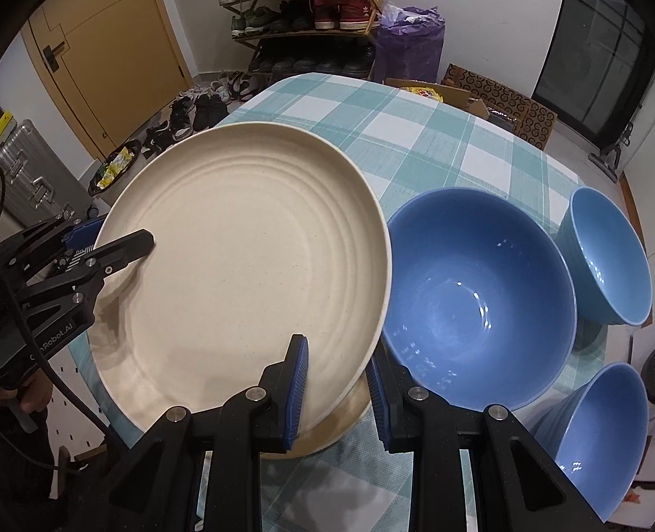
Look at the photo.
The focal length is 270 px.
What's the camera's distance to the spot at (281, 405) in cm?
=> 7.4 cm
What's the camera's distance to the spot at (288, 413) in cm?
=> 7.2 cm
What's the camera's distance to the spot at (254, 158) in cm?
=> 16.2 cm
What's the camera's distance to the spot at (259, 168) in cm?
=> 16.3 cm
